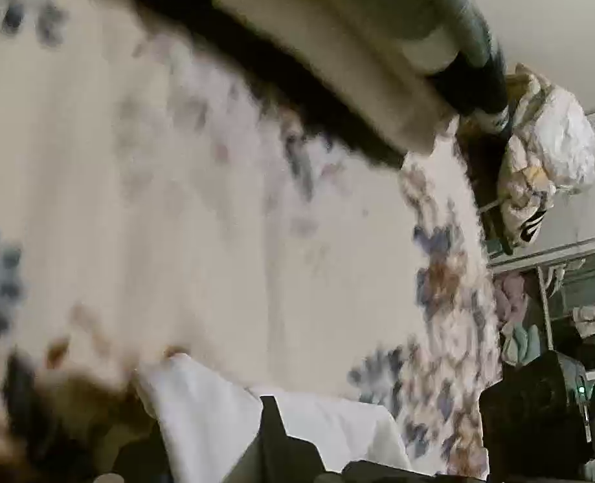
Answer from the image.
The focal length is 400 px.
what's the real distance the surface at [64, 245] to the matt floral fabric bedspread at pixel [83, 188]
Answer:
2.4 centimetres
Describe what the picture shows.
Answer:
A tilted, slightly blurry view of a room shows a large flower-patterned cloth with white fabric at the bottom near dark gripper parts, a rolled or folded striped textile at the top, and piled fabrics and a black device on the right.
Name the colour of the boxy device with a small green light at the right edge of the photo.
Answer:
Black
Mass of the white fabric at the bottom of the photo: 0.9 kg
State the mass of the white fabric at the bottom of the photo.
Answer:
The white fabric has a mass of 0.9 kg.
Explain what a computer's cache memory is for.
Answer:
Cache memory keeps frequently used data close to the processor so it can be reached faster than from main memory.
